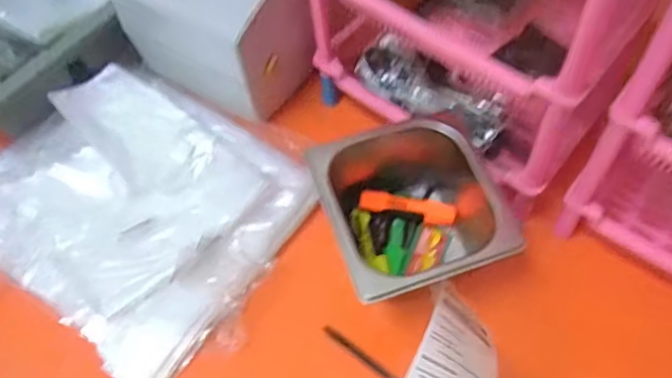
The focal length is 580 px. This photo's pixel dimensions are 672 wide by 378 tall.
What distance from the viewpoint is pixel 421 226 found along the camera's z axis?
0.626 meters

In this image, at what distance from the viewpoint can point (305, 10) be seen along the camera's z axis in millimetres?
650

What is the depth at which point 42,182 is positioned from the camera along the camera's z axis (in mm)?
665

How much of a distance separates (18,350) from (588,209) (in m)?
0.582

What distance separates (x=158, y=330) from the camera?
579mm

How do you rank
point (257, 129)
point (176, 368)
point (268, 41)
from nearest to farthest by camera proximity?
point (176, 368), point (268, 41), point (257, 129)

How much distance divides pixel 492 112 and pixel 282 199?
0.247 meters

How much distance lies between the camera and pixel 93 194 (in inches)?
25.51

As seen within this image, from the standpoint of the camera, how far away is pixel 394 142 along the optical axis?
1.982ft

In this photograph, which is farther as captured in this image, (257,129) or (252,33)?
(257,129)

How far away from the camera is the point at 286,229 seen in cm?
63.3

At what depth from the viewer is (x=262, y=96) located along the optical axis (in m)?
0.683

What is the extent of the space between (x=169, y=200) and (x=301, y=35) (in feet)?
0.751

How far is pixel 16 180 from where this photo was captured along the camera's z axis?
2.196ft

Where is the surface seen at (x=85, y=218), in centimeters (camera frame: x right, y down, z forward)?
(-24.9, 3.3, 63.3)

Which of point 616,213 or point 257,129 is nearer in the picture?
point 616,213

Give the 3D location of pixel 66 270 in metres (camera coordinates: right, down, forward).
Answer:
(-0.262, 0.084, 0.615)

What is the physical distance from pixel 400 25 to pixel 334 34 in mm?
131

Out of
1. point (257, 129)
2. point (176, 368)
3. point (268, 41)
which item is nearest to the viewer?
point (176, 368)

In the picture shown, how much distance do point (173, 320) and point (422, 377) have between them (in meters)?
0.291

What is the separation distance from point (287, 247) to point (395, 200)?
126 mm

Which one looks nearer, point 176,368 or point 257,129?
point 176,368

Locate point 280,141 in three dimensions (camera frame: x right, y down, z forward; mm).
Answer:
(-60, -53, 710)
